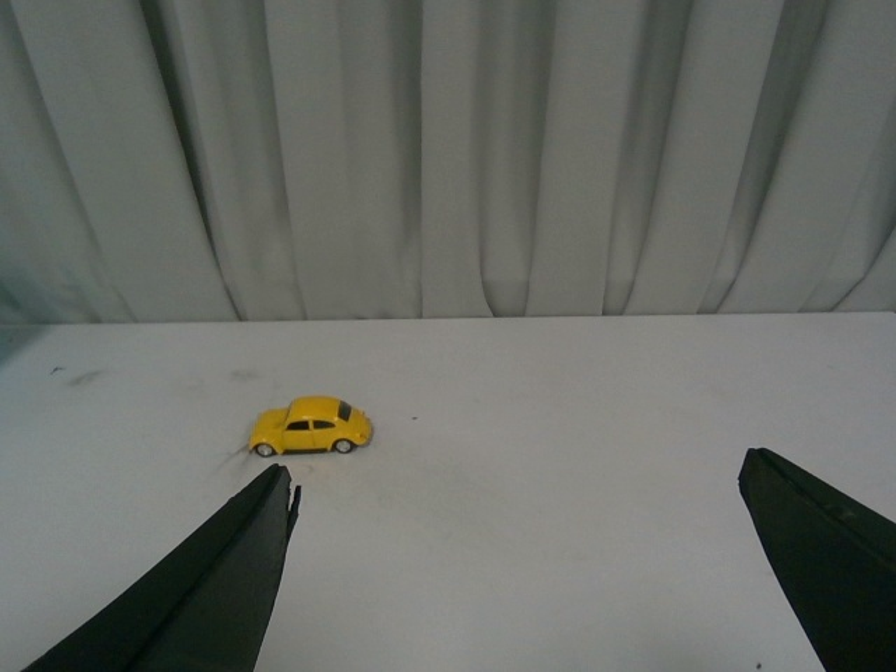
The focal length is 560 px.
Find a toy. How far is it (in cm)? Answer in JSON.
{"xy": [315, 423], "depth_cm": 44.9}
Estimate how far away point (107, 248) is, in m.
0.597
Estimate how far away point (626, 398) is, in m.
0.543
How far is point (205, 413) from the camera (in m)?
0.523
